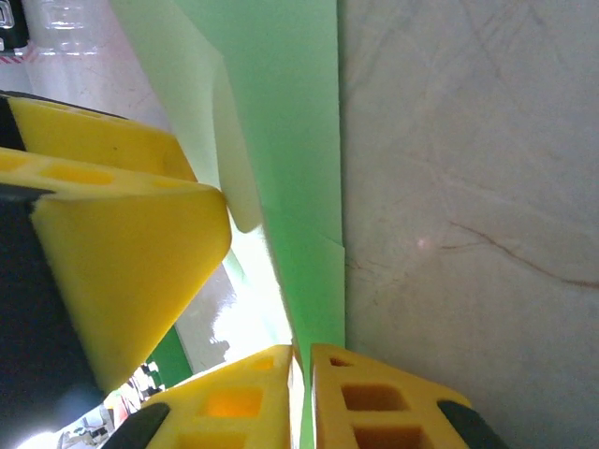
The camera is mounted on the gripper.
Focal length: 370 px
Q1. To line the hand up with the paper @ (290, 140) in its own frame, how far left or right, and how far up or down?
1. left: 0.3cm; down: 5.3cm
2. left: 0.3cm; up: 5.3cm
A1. 2

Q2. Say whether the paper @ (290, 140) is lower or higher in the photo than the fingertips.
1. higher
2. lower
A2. 1

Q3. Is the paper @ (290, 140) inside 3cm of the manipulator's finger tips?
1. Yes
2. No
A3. 2

